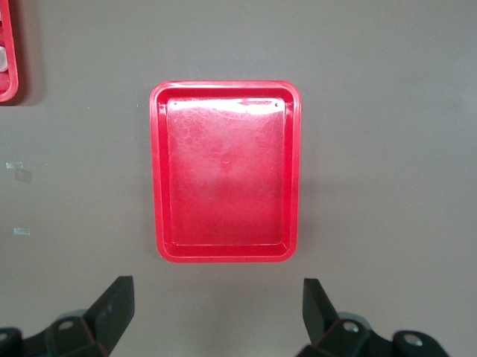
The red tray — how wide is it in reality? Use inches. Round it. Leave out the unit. 10
